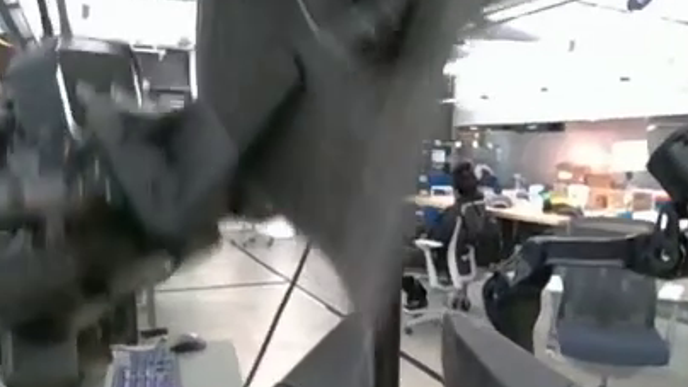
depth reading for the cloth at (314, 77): 7.0 inches
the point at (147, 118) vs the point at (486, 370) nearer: the point at (486, 370)
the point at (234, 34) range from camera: 7.5 inches
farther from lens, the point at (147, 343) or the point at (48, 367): the point at (147, 343)
